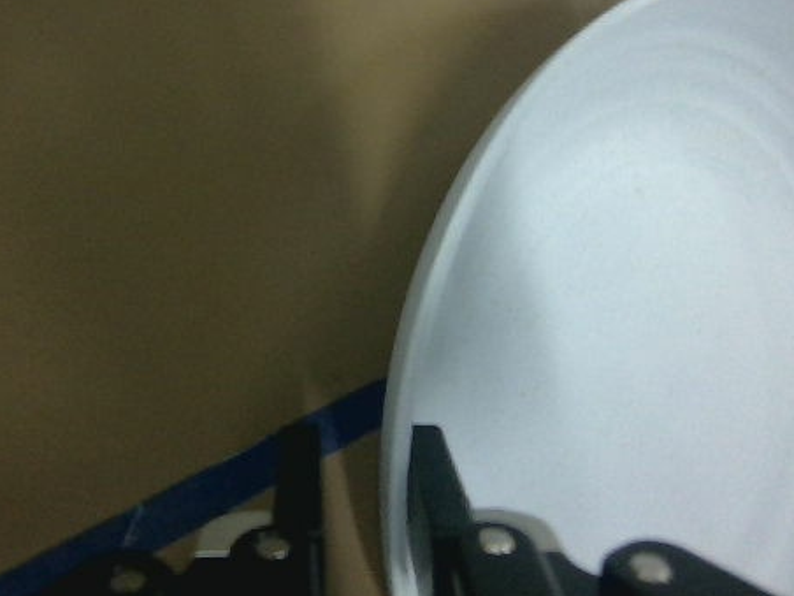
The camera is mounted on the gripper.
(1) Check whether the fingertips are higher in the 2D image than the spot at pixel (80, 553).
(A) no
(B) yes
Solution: B
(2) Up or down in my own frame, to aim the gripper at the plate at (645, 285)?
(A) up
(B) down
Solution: A
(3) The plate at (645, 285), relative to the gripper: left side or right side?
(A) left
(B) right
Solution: B
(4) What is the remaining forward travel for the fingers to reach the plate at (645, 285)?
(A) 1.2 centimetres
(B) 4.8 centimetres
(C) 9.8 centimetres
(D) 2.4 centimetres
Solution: B
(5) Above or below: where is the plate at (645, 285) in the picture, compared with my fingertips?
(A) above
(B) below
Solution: A
